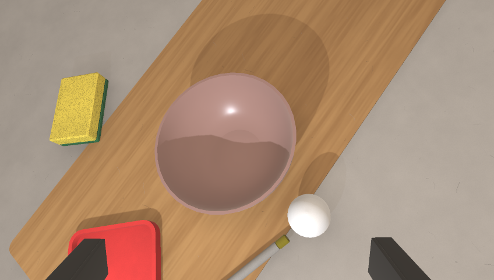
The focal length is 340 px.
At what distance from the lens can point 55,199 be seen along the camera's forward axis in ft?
1.399

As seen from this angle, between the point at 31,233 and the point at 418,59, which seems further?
the point at 31,233

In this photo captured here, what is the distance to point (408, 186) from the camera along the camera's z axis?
1.056ft

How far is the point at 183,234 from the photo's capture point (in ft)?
1.198

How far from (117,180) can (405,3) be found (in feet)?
1.294

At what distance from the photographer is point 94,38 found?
50.6cm

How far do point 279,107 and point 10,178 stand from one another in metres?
0.384

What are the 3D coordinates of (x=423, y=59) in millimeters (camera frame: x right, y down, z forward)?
(187, -85, 358)

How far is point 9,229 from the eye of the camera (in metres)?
0.434

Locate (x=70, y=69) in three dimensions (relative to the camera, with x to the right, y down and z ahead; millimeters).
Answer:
(-260, -103, 498)

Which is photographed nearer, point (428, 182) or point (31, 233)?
point (428, 182)

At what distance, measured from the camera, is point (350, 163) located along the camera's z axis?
0.344m

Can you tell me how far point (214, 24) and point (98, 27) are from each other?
19.3cm

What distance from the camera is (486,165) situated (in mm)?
310

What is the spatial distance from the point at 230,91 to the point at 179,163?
3.75 inches

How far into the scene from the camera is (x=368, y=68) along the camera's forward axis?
0.369 metres

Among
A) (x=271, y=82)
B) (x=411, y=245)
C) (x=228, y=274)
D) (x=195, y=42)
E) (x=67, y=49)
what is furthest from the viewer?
(x=67, y=49)
